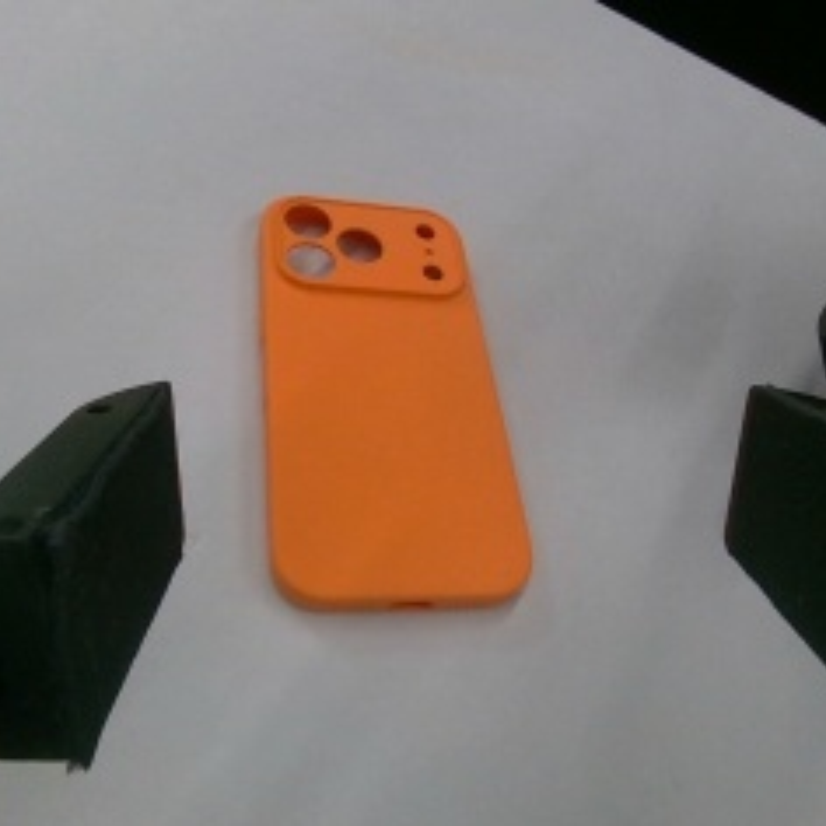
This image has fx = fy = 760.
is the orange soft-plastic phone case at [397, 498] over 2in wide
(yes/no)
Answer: yes
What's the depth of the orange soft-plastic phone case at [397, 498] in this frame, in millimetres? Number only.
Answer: 219
